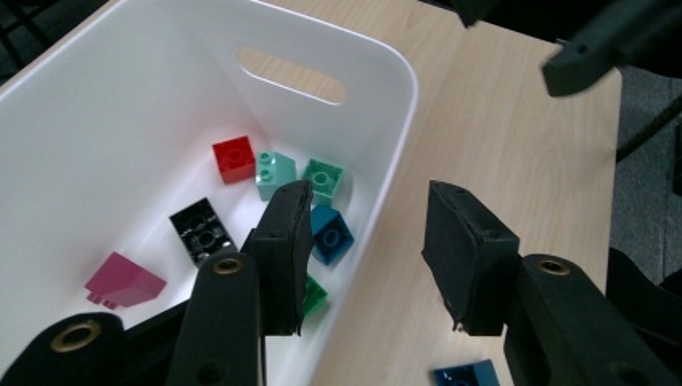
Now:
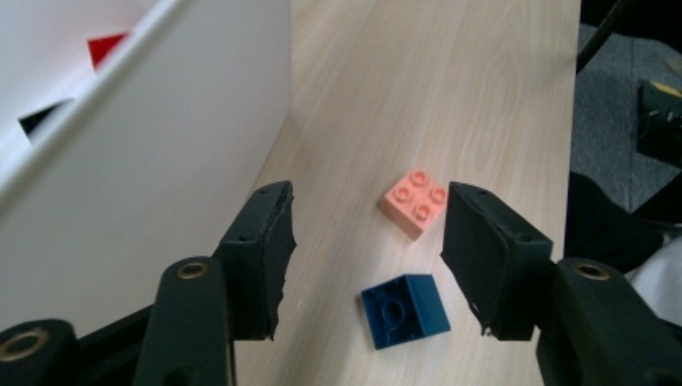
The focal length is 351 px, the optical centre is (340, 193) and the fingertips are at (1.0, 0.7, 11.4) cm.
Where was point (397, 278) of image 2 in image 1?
[466, 365]
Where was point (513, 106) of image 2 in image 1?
[558, 200]
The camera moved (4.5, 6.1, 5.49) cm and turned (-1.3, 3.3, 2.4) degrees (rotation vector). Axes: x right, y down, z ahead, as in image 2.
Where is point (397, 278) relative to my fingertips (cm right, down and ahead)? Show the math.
In image 1: (466, 365)
Lens distortion: small
Corrected for the turn = (466, 365) rotated by (1.3, -3.3, -2.4) degrees = (449, 347)
Disparity in y = 347 - 278 = 69 px
Pixels from centre = 347 - 193 = 154 px
Depth = (focal length * move down - pixels from centre * move ahead) / disparity = (351 * 6.1 - 154 * 5.49) / 69 = (2141.1 - 845.46) / 69 = 1295.64 / 69 = 18.8 cm
Right of the camera = (x - centre x) * depth / focal length = (397 - 340) * 18.8 / 351 = 3.1 cm
Down from the camera = (y - centre y) * depth / focal length = (278 - 193) * 18.8 / 351 = 4.6 cm
Offset = (right, down, depth) - fingertips = (3.1, 4.6, 18.8) - (1.0, 0.7, 11.4) = (2.1, 3.9, 7.4) cm
Between the fingers? no
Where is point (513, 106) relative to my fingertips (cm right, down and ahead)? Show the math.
In image 1: (558, 200)
Lens distortion: small
Corrected for the turn = (558, 200) rotated by (1.3, -3.3, -2.4) degrees = (531, 184)
Disparity in y = 184 - 106 = 78 px
Pixels from centre = 184 - 193 = -9 px
Depth = (focal length * move down - pixels from centre * move ahead) / disparity = (351 * 6.1 - (-9) * 5.49) / 78 = (2141.1 - (-49.41)) / 78 = 2190.51 / 78 = 28.1 cm
Right of the camera: about 14.0 cm
Down from the camera: about -7.0 cm
Offset = (right, down, depth) - fingertips = (14.0, -7.0, 28.1) - (1.0, 0.7, 11.4) = (13.0, -7.7, 16.7) cm
Between the fingers? no
